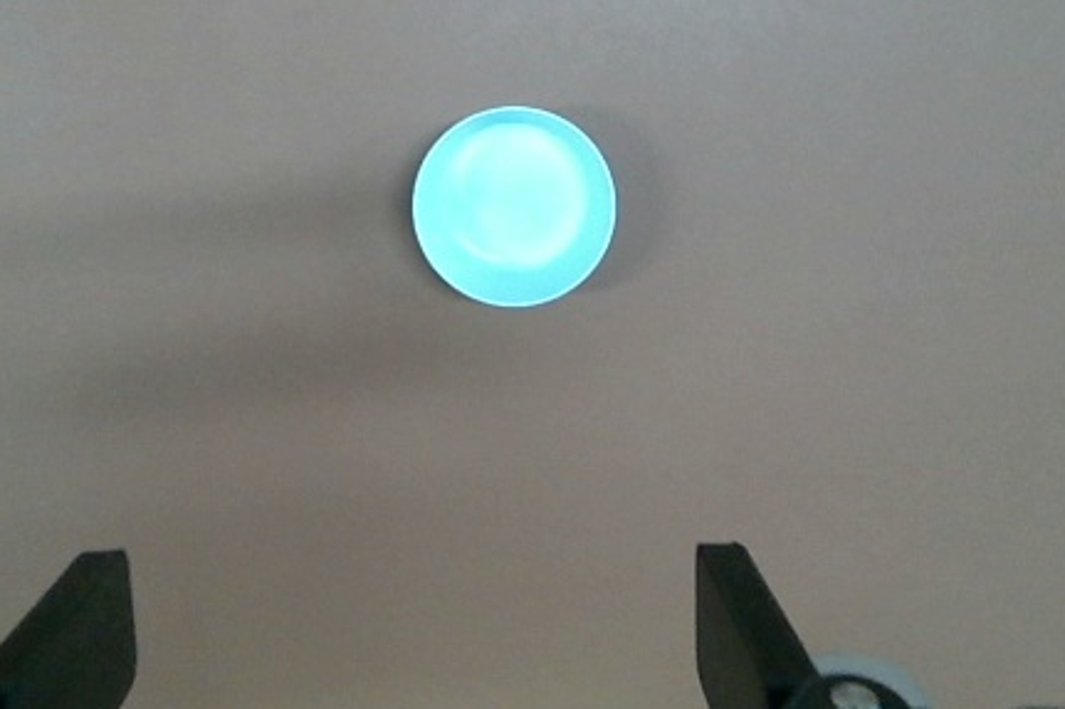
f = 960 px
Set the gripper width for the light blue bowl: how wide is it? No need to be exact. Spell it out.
twelve centimetres

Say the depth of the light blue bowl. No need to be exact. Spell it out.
sixty-one centimetres

